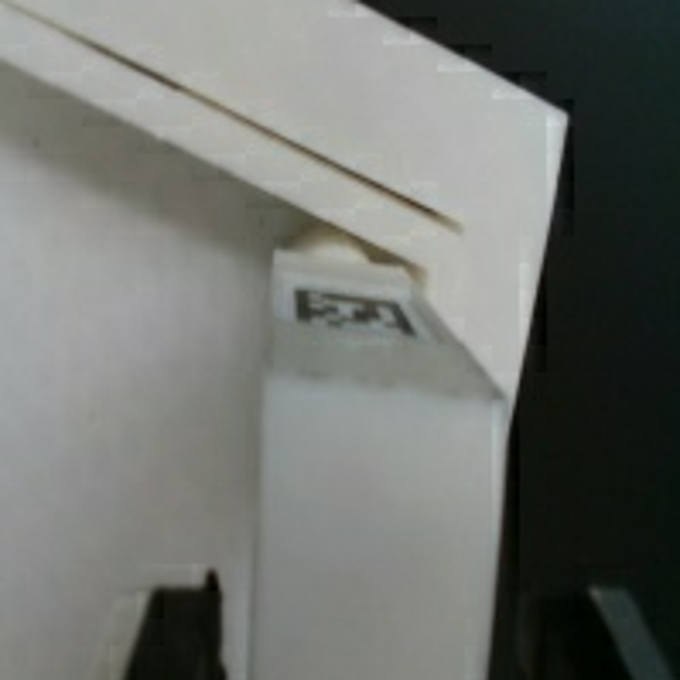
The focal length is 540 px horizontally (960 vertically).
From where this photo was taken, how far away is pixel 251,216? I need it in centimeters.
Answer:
Approx. 15.0 centimeters.
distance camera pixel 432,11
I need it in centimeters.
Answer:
Approx. 14.8 centimeters.
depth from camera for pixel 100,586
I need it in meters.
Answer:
Approx. 0.160 meters.
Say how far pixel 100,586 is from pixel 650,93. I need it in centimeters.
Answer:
Approx. 17.9 centimeters.
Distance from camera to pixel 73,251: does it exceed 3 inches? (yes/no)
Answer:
Yes.
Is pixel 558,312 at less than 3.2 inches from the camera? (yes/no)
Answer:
No.
